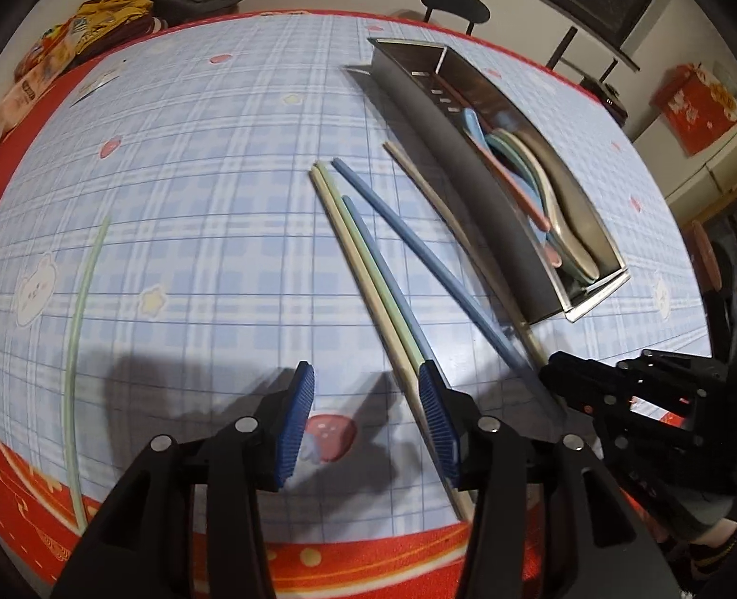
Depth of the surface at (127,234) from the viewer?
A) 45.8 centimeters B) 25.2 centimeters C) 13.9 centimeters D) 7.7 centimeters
C
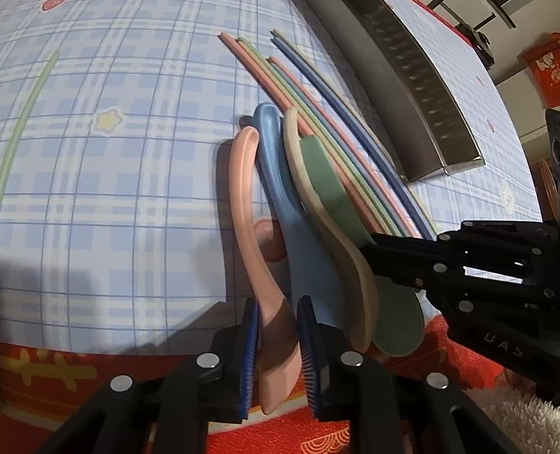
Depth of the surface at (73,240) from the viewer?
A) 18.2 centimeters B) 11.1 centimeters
B
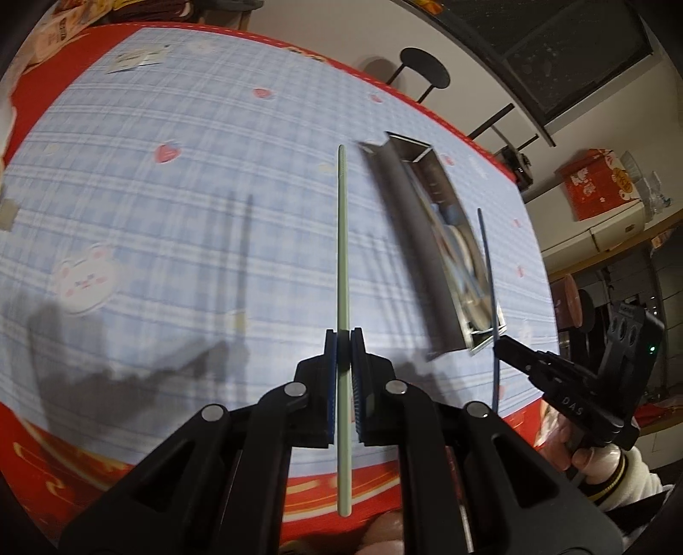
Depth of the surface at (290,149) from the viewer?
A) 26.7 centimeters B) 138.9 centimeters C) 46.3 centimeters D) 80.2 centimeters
A
